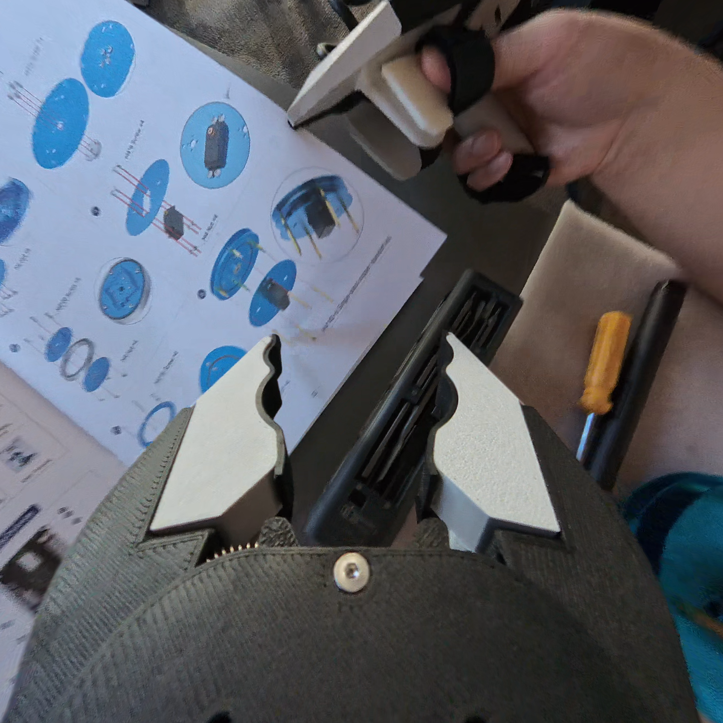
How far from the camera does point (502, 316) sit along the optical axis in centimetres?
17.3

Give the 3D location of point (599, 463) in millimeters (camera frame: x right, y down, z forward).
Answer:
(142, 61, 181)

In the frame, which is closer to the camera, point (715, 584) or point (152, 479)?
point (152, 479)

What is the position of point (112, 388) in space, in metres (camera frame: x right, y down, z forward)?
(-0.147, 0.016, 0.179)

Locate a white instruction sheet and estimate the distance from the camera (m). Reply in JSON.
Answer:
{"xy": [371, 254], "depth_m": 0.151}

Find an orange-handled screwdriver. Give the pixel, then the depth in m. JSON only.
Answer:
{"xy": [605, 360], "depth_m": 0.193}

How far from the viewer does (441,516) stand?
2.85 inches

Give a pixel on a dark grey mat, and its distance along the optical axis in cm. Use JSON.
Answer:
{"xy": [481, 219], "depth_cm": 22.9}

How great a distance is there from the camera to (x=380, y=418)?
0.157 m

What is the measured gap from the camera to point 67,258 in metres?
0.178

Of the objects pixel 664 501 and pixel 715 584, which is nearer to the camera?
pixel 715 584

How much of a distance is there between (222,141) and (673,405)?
316 mm

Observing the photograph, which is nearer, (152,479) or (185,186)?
(152,479)

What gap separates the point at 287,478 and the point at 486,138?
0.202 metres

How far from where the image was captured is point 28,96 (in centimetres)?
16.3

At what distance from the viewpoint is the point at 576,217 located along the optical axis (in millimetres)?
233

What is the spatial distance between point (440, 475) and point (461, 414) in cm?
2.3

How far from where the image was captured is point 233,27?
1.122m

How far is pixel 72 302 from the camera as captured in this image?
0.180 meters

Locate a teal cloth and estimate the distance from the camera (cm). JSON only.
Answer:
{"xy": [684, 548], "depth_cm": 14.8}

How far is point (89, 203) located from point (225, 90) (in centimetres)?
9.9

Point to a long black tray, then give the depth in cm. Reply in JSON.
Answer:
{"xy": [399, 429], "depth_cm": 15.7}

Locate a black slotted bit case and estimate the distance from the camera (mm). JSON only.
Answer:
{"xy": [414, 407], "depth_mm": 160}
